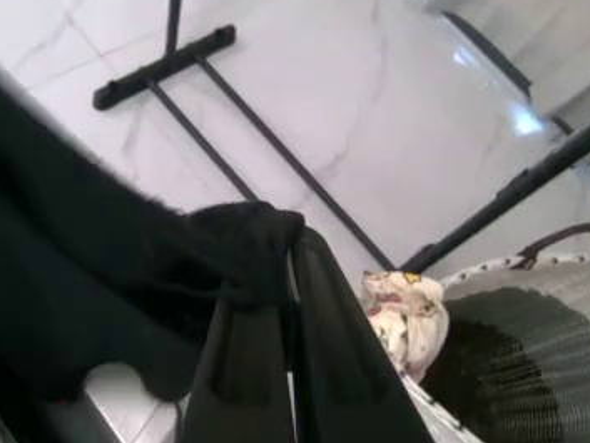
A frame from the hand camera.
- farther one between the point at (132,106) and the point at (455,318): point at (132,106)
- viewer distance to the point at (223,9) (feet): 5
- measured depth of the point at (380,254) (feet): 4
